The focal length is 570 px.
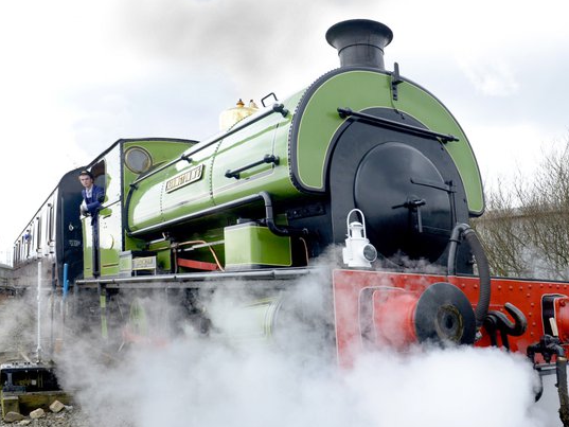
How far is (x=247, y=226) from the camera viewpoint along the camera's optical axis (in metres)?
3.65

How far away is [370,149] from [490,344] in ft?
4.74

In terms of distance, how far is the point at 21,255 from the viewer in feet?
45.9

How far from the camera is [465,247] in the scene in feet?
14.1

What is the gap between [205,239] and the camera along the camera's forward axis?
191 inches

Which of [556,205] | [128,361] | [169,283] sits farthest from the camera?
[556,205]

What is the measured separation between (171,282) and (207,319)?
408 millimetres

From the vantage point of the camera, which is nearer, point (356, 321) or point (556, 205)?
point (356, 321)

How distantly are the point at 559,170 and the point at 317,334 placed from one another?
9505 mm

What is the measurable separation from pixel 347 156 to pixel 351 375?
1.37 metres

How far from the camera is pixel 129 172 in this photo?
603 centimetres

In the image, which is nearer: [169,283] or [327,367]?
[327,367]

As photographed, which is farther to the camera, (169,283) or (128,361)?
(128,361)

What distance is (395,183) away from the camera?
3.71 metres

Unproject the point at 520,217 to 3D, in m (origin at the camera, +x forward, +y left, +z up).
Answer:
(11.43, -4.82, -0.09)

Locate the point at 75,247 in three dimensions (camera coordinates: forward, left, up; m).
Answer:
(7.20, 2.63, -0.43)

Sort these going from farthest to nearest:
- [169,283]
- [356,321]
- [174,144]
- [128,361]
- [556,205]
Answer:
[556,205] > [174,144] > [128,361] > [169,283] > [356,321]

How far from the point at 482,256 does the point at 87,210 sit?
462 centimetres

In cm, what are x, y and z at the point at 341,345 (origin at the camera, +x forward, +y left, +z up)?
(285, -29, -67)

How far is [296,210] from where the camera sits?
146 inches

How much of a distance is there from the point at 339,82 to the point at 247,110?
1.85 meters

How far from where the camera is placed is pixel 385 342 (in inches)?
117

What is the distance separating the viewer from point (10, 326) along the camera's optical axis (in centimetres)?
1373
